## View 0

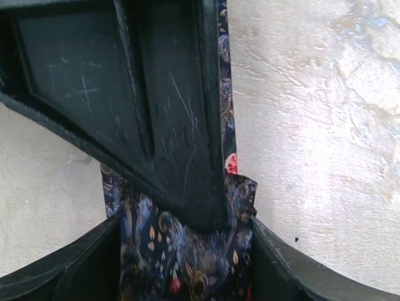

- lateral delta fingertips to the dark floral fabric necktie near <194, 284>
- Right by 0.2 inches
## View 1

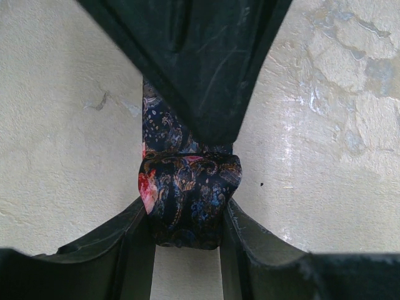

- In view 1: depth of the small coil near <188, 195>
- 4.5 inches
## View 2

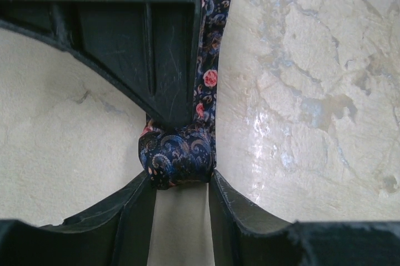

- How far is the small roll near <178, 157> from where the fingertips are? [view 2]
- 0.9 inches
